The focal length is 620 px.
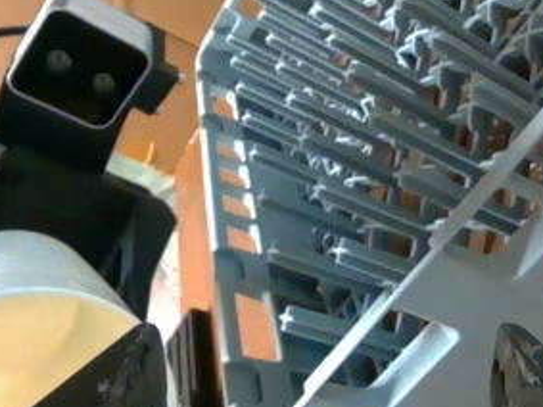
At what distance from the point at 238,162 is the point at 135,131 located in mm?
437

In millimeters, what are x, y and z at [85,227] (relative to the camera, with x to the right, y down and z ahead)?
(-73, 9, 256)

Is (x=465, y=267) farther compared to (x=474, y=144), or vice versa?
(x=474, y=144)

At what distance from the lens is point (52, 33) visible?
23.3 centimetres

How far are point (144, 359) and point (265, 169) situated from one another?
0.456 metres

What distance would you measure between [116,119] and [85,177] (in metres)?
0.026

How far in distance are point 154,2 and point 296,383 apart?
58.7 centimetres

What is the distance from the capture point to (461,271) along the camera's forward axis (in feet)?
0.822

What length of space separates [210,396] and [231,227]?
20.3 cm

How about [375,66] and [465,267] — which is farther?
[375,66]

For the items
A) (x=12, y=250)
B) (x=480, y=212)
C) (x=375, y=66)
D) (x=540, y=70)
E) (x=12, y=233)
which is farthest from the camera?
(x=375, y=66)

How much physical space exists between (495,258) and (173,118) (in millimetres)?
738

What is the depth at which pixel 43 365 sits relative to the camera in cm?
14.7

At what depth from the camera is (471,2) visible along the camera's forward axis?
0.414 m

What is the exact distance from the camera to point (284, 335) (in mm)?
407

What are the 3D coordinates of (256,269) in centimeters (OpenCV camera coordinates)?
(-1.0, 4.5, 44.4)

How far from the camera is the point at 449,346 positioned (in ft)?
0.911

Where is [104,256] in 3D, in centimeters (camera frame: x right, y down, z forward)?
(-6.6, 2.0, 25.8)

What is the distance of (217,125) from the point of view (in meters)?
0.578

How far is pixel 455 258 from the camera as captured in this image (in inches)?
9.68

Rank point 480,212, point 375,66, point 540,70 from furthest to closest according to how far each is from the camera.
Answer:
point 375,66
point 540,70
point 480,212

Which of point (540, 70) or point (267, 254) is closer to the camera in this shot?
point (540, 70)

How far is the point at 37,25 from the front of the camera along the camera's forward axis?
23.1 cm
